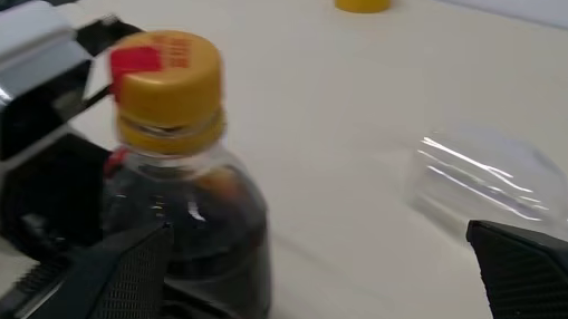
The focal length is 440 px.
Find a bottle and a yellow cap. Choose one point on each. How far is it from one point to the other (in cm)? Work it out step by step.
Bottle: pixel (171, 173), depth ≈ 13.7 cm
Yellow cap: pixel (165, 73), depth ≈ 11.9 cm
Difference in the image plane ≈ 2.6 cm
Depth difference = 13.7 - 11.9 = 1.8 cm
Distance = √(difference in the image plane² + depth difference²) = √(2.6² + 1.8²) = 3.2 cm
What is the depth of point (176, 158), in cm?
13.3
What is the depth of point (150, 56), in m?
0.12
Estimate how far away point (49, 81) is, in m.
0.16
